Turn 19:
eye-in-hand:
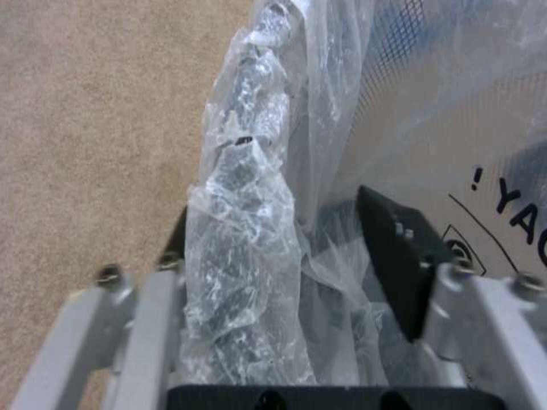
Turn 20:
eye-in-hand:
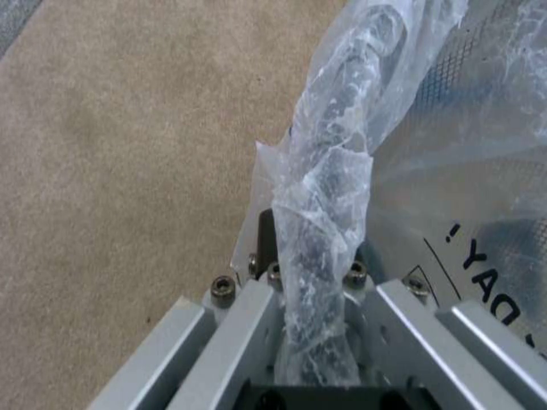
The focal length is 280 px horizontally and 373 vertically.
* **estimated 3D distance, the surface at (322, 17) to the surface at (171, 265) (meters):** 0.477
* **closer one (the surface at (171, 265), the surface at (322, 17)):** surface at (171, 265)
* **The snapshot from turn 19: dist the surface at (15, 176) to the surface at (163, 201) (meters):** 0.188
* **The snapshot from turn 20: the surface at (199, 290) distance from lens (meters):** 0.370
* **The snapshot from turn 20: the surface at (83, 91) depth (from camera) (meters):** 0.443
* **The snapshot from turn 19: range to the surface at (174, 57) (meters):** 0.397
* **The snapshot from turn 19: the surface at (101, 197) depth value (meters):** 0.343
